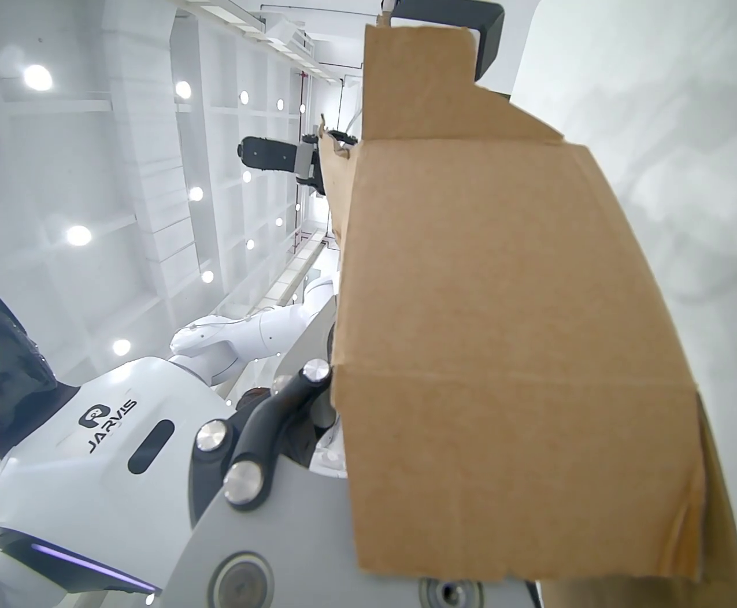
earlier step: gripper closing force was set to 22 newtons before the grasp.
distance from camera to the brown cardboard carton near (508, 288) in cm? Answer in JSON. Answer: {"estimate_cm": 6.3}
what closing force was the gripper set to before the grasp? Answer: it was set to 22 newtons.
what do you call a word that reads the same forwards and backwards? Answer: it's called a palindrome.
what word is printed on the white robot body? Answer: it says jarvis in dark letters.
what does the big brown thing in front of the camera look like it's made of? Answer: it looks like it's made of cardboard.
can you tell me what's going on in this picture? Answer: a brown cardboard box fills much of the view next to a gripper, with a white robot and a bright ceiling with round lights off to the left.
